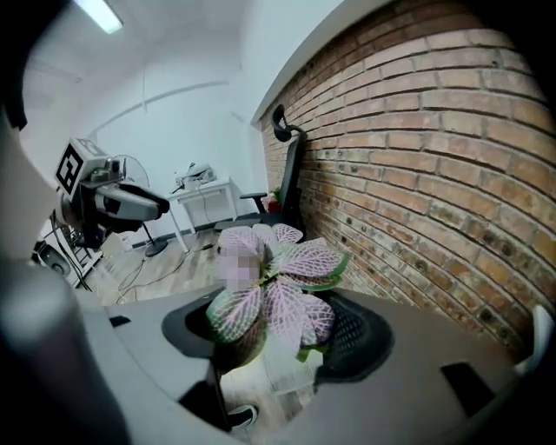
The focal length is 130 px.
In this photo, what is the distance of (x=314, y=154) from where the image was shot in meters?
0.73

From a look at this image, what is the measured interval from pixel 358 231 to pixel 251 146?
1.76 m

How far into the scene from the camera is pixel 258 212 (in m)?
2.19

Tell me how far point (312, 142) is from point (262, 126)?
118.8cm

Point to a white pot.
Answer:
(290,367)

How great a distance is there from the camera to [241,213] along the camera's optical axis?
2121mm

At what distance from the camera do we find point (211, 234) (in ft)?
6.34

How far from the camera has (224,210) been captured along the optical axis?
2.05m

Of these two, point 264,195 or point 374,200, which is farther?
point 264,195

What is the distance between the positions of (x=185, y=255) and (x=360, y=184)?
1960 millimetres

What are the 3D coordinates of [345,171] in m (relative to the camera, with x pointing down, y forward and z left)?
(-0.225, 0.541, -0.318)

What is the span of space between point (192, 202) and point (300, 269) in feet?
7.29

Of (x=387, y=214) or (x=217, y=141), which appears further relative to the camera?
(x=217, y=141)

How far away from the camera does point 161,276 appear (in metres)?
1.18

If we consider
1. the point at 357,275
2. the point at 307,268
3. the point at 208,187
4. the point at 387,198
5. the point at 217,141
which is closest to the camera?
the point at 307,268

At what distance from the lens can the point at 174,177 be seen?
160.4 centimetres

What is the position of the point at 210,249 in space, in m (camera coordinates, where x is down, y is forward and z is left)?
(0.366, 1.604, 0.845)

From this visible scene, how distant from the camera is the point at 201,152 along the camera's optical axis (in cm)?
159.3
